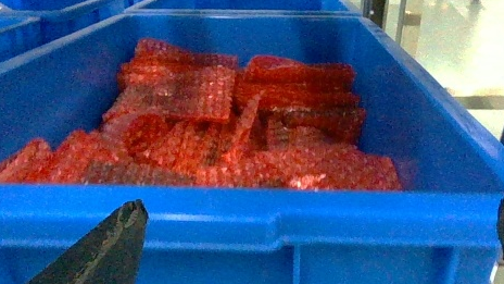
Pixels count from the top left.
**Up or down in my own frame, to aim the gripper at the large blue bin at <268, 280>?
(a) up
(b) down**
(b) down

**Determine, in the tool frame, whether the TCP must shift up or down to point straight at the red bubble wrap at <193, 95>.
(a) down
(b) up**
(a) down

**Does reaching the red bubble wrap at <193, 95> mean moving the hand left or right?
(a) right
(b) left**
(b) left

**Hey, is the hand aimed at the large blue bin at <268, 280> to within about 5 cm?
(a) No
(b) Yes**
(a) No

